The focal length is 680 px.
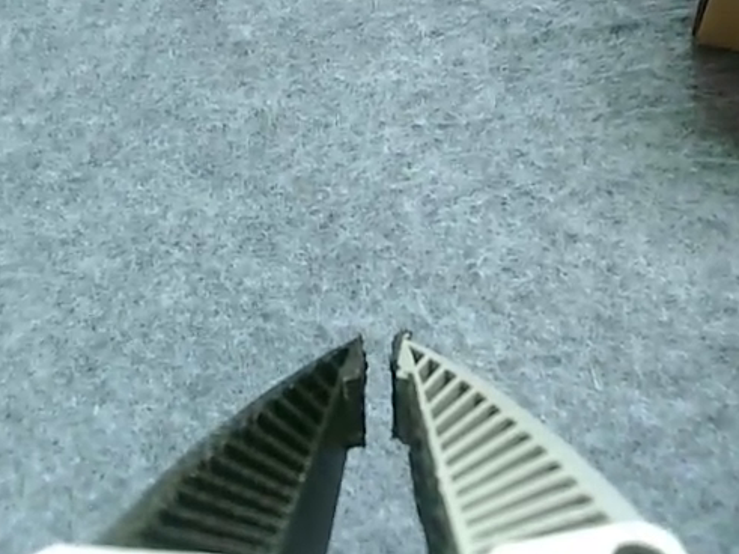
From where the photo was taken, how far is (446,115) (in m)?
0.189

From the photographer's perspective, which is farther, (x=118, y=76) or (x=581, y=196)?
(x=118, y=76)

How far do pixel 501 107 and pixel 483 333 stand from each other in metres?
0.064

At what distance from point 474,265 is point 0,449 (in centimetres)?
13.9

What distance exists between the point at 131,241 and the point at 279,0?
0.291 ft

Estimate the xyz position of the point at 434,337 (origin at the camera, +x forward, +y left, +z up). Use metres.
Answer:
(0.172, -0.016, -0.015)

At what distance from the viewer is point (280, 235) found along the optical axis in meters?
0.191

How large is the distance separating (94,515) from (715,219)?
173 millimetres

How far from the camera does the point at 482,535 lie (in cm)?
8.3

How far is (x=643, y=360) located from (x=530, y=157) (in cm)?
6.0

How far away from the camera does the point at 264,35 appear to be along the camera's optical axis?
8.41 inches

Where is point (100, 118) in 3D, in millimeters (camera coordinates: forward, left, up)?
(221, 86, 51)

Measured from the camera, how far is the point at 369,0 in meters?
0.207

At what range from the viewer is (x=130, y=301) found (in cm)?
19.8

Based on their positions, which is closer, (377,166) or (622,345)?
(622,345)

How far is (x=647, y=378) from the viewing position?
15.6cm

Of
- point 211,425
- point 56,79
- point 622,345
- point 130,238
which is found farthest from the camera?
point 56,79

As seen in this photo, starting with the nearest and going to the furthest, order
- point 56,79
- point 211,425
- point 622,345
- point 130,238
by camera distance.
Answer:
point 622,345 → point 211,425 → point 130,238 → point 56,79

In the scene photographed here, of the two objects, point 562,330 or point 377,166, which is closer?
point 562,330

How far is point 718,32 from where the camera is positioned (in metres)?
0.167

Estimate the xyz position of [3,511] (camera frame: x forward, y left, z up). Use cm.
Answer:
(18.9, 9.7, -6.2)

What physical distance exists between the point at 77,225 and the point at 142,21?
73 millimetres

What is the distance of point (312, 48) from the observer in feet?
0.681
